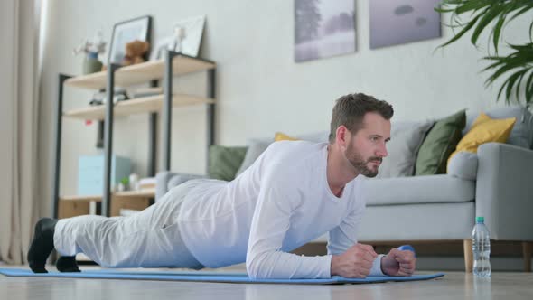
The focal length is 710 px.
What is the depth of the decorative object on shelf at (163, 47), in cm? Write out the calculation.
Opposite edges: (173, 36), (149, 60)
Actual size ≈ 27.2 cm
Apparent size = √((173 - 149)² + (60 - 36)²) = 34 px
Depth = focal length × actual size / apparent size = 710 × 27.2 / 34 = 568.0 cm
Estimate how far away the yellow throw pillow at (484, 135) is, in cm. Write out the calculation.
Opposite edges: (446, 164), (515, 117)
Actual size ≈ 41.3 cm
Apparent size = √((515 - 446)² + (164 - 117)²) = 83 px
Depth = focal length × actual size / apparent size = 710 × 41.3 / 83 = 353.3 cm
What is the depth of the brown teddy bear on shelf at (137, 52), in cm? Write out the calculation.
Opposite edges: (124, 49), (149, 49)
Actual size ≈ 19.2 cm
Apparent size = 149 - 124 = 25 px
Depth = focal length × actual size / apparent size = 710 × 19.2 / 25 = 545.3 cm
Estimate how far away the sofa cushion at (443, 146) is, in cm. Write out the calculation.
Opposite edges: (461, 110), (431, 175)
Actual size ≈ 37.4 cm
Apparent size = √((461 - 431)² + (175 - 110)²) = 72 px
Depth = focal length × actual size / apparent size = 710 × 37.4 / 72 = 368.8 cm
